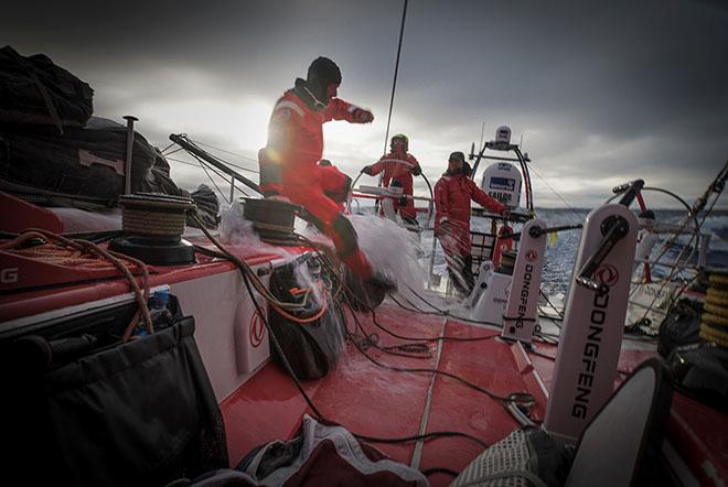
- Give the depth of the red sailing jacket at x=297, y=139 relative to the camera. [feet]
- 9 ft.
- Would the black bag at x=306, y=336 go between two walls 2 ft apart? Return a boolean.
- True
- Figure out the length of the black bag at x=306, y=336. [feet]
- 2 ft.
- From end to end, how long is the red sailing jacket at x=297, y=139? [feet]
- 3 ft.
